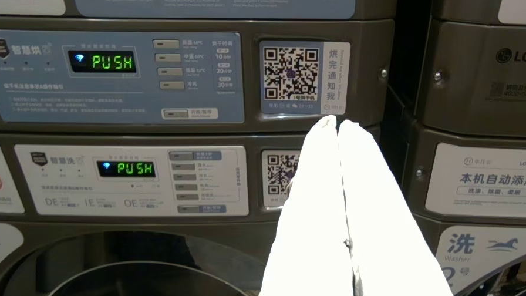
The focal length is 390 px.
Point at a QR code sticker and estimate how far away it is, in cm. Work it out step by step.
Pixel: (290, 61)
Endpoints: (263, 74), (319, 74)
Size in the image = 319 - 263 = 56 px
True size ≈ 6.2 cm
Distance = focal length × true size / size in the image = 390 × 6.2 / 56 = 43.2 cm
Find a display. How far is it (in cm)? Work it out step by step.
Pixel: (88, 61)
Endpoints: (70, 61), (134, 62)
Size in the image = √((134 - 70)² + (62 - 61)²) = 64 px
True size ≈ 6.9 cm
Distance = focal length × true size / size in the image = 390 × 6.9 / 64 = 42.0 cm
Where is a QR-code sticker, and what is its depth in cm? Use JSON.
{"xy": [279, 160], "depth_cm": 49.2}
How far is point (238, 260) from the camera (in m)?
0.577
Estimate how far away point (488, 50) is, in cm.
42.7
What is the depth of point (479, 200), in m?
0.522
